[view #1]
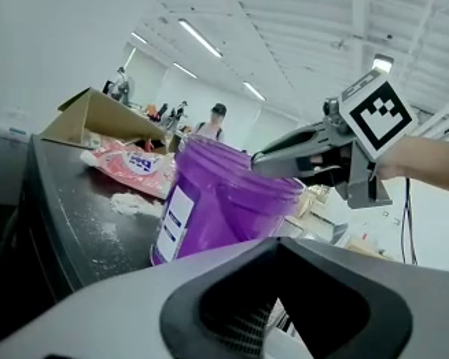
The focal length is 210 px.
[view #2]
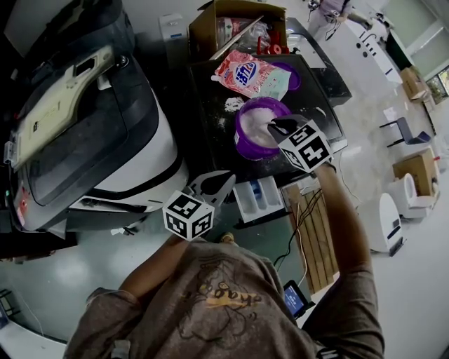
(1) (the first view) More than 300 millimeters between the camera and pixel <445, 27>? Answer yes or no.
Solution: yes
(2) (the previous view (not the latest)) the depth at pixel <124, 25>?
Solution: It's 1123 millimeters away.
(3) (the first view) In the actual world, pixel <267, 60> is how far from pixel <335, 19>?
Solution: ~2005 millimeters
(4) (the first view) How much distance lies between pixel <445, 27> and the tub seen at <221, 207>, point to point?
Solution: approx 2216 millimeters
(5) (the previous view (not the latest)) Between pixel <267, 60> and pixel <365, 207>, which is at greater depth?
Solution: Pixel <267, 60> is further.
